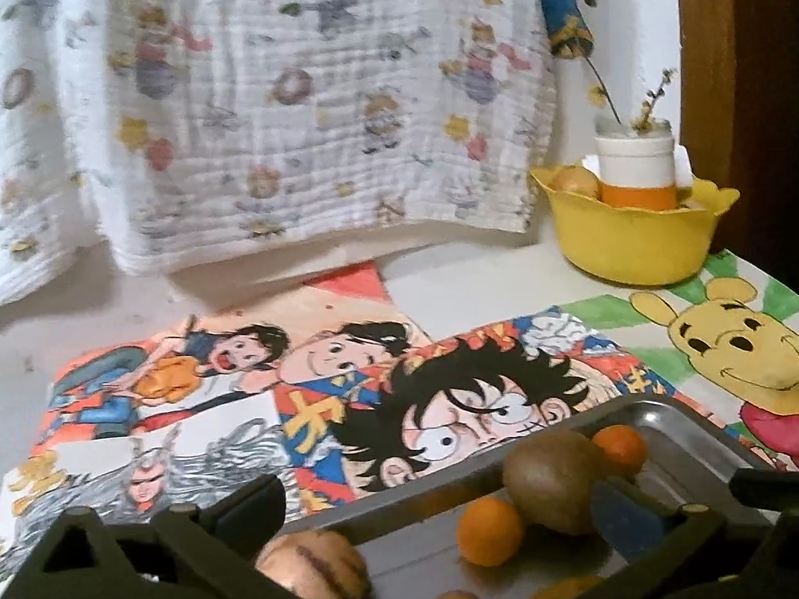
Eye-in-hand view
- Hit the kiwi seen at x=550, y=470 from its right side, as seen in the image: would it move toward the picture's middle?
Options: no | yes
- yes
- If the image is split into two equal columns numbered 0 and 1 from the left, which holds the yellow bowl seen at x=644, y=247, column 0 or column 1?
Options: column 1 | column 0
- column 1
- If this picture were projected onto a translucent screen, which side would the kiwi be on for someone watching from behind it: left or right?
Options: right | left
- left
